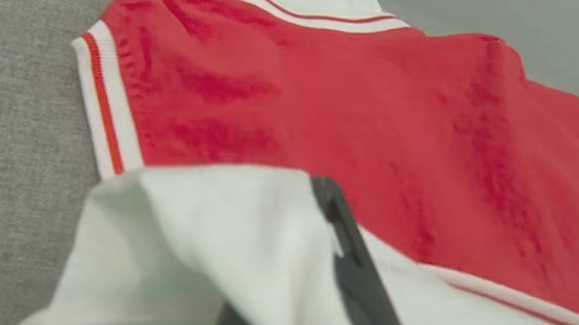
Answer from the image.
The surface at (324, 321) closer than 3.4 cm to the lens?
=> No
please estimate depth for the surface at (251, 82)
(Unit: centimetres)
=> Approx. 18.8 cm
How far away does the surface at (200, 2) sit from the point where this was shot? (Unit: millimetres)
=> Approx. 217 mm
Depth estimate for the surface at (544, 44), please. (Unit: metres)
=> Approx. 0.768 m
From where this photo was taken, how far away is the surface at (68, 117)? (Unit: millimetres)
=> Approx. 165 mm
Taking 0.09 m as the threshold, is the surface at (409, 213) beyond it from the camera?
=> Yes
